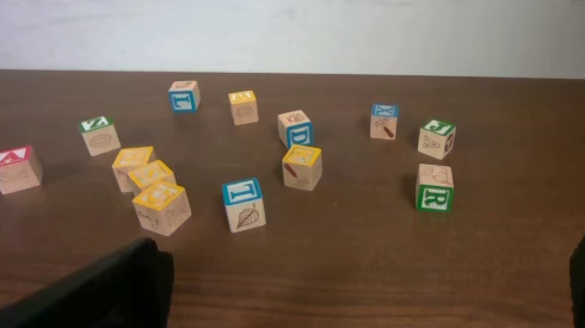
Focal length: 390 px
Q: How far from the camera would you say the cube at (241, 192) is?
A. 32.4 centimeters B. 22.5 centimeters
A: A
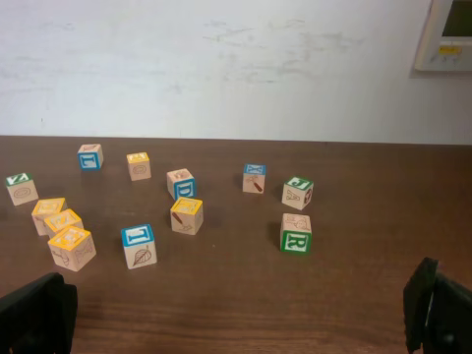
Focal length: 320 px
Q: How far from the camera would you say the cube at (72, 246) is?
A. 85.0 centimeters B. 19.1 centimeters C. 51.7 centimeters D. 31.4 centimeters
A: D
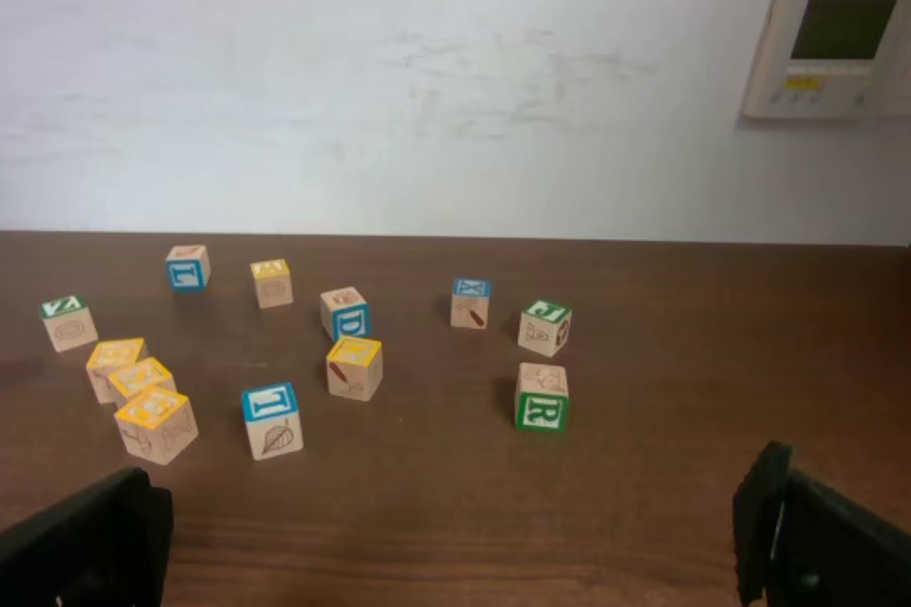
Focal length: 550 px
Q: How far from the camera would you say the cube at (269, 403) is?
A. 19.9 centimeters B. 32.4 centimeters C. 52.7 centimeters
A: B
